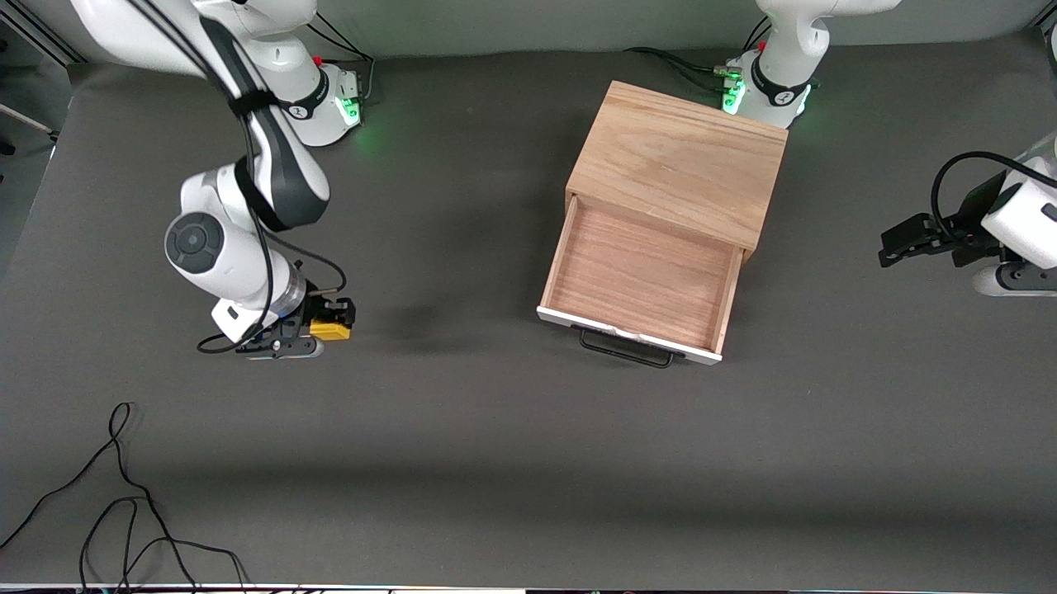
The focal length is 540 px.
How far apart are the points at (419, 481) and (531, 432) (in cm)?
22.6
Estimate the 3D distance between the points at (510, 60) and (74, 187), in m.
1.072
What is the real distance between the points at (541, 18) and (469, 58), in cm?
20.3
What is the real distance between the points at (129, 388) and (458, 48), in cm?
105.3
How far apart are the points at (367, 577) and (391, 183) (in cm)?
80.0
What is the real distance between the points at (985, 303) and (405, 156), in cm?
124.7
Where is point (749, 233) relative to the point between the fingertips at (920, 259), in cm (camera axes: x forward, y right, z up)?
26.3, -9.8, 6.2
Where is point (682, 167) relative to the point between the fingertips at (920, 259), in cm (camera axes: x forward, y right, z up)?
31.4, -19.7, 18.7
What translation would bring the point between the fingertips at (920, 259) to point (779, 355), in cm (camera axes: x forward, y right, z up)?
40.0, 1.6, -15.8
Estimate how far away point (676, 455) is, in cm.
99.2
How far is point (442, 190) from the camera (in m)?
1.214
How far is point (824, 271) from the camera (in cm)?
110.4
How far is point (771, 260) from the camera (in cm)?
111.8
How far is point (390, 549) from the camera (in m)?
0.958
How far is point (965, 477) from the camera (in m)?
0.952
